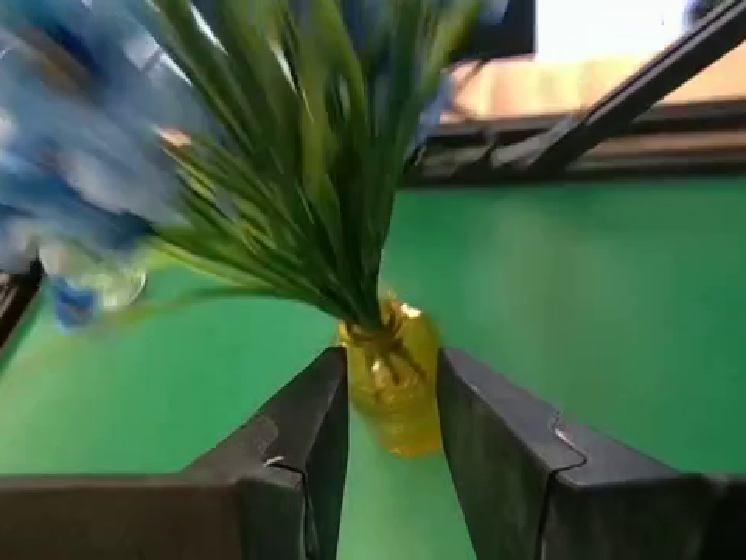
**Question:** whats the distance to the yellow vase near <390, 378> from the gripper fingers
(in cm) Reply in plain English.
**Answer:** Looks like 14.5cm.

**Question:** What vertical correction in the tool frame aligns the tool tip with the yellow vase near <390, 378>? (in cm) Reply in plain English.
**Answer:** You'd move 7.4cm down.

